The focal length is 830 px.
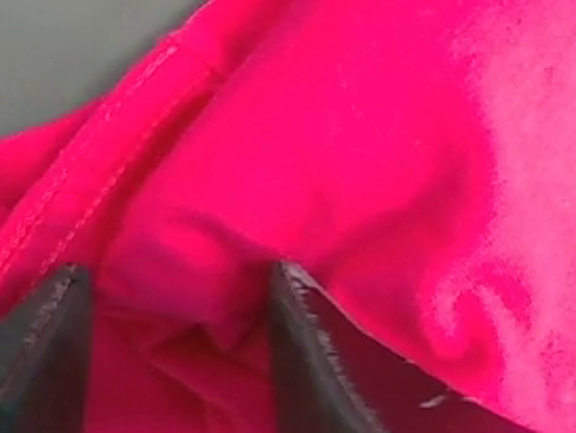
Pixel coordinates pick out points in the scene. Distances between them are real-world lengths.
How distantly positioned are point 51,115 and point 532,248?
8.8 cm

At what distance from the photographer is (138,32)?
15.5 centimetres

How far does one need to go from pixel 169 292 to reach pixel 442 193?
1.90 inches

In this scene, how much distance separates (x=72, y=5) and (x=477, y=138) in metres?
0.077

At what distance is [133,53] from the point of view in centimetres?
15.5

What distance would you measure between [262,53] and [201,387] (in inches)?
2.46

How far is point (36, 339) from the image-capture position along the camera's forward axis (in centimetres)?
10.4

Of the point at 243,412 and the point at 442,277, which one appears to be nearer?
the point at 442,277

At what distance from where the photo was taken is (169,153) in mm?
142

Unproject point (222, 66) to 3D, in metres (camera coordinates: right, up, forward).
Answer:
(-0.012, 0.027, 0.150)

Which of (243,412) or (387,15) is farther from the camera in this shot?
(243,412)

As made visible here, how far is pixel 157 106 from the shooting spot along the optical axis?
149mm

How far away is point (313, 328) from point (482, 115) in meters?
0.046

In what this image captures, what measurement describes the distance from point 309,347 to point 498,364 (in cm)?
4.6

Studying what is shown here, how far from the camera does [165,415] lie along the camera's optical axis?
159 mm

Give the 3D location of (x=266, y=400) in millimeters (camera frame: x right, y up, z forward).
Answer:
(-4, -33, 153)

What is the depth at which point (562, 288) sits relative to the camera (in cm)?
14.7

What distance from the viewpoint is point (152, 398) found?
158mm

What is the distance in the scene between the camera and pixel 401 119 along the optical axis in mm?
133

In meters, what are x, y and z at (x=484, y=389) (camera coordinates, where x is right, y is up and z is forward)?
(0.031, -0.027, 0.138)

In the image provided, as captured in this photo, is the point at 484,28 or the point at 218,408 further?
the point at 218,408
